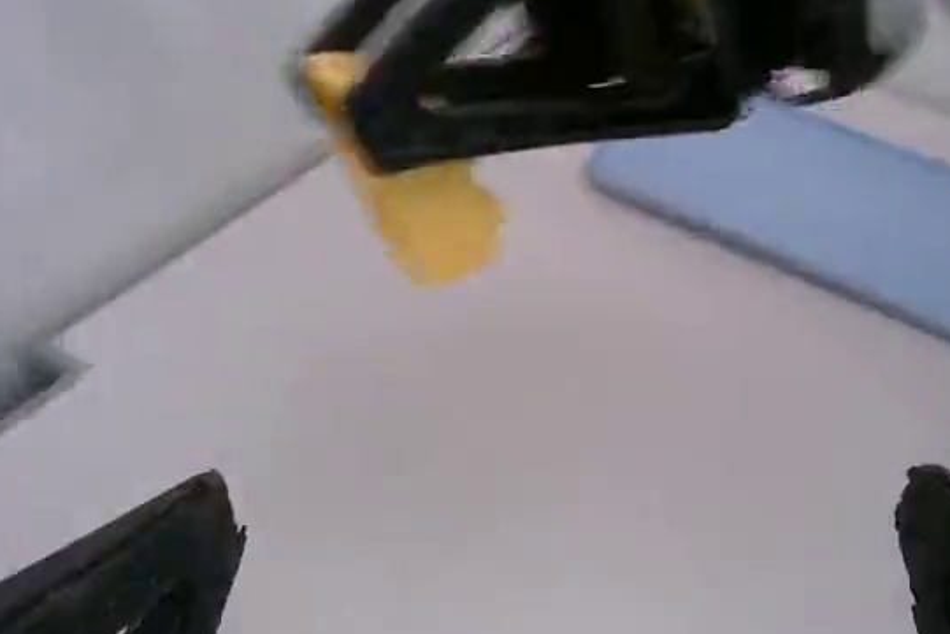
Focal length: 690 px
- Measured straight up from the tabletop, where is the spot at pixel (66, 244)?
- 3.0 centimetres
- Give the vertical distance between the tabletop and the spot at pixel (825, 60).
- 26.3 centimetres
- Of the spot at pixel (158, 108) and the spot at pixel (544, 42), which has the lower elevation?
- the spot at pixel (158, 108)
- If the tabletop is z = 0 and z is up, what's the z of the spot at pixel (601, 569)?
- 0.0 centimetres
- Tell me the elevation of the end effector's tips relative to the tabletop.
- 22.4 centimetres
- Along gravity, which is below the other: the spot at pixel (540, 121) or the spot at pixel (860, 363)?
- the spot at pixel (860, 363)
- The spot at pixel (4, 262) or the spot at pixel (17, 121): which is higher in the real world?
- the spot at pixel (17, 121)
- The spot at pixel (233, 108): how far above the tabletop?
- 6.2 centimetres
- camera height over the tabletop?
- 31.0 centimetres
